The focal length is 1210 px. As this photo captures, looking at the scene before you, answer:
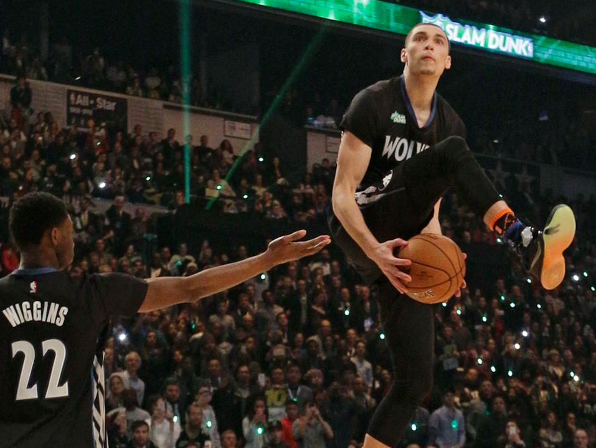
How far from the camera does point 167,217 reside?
21.5 meters

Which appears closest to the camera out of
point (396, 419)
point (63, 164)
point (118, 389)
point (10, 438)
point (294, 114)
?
point (10, 438)

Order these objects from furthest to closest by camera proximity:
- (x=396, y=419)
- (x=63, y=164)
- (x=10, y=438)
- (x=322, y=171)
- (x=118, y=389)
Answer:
(x=322, y=171) → (x=63, y=164) → (x=118, y=389) → (x=396, y=419) → (x=10, y=438)

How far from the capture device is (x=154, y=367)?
1553cm

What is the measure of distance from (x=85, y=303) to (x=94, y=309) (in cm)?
5

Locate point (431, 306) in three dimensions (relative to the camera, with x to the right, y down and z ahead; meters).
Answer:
(0.73, 0.45, 6.58)

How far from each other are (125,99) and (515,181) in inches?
393

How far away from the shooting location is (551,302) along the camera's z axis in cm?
2398

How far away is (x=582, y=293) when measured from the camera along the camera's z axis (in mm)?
25221

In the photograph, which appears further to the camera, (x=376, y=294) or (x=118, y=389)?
(x=118, y=389)

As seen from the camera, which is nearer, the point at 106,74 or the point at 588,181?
the point at 106,74

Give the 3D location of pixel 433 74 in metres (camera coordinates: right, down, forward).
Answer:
(0.72, -0.79, 6.44)

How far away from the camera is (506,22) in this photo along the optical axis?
105 feet

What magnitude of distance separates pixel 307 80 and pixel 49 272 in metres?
27.5

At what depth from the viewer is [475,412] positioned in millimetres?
17948

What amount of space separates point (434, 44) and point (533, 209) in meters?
22.7

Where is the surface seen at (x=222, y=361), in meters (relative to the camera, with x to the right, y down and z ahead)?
(-1.01, 1.82, 16.01)

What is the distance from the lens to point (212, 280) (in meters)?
5.22

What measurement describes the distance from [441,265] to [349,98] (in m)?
27.2

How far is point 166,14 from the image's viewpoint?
96.0 ft

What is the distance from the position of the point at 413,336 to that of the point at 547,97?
30.7 m

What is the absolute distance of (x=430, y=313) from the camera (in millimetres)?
6445

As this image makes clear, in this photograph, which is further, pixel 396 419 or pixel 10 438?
pixel 396 419
